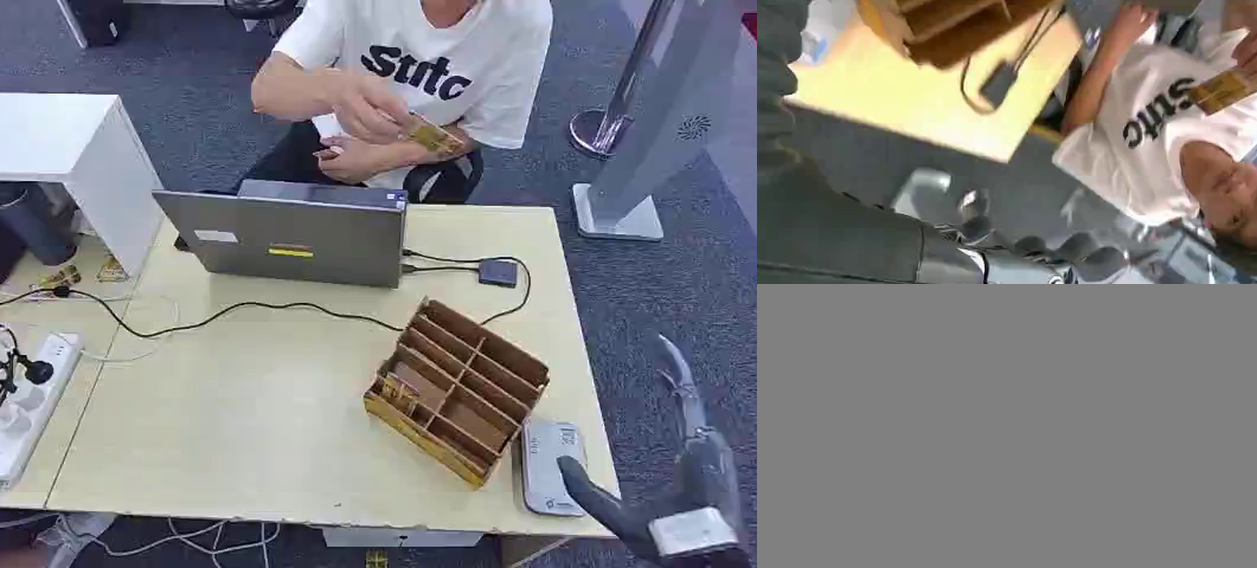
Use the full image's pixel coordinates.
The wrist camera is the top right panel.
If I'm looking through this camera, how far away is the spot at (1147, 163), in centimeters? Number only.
81
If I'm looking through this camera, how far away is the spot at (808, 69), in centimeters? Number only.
37
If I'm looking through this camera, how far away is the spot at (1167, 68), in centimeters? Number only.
81
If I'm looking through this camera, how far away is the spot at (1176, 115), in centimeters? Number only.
78
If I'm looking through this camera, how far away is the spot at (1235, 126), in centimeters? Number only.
72
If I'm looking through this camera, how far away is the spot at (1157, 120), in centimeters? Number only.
80
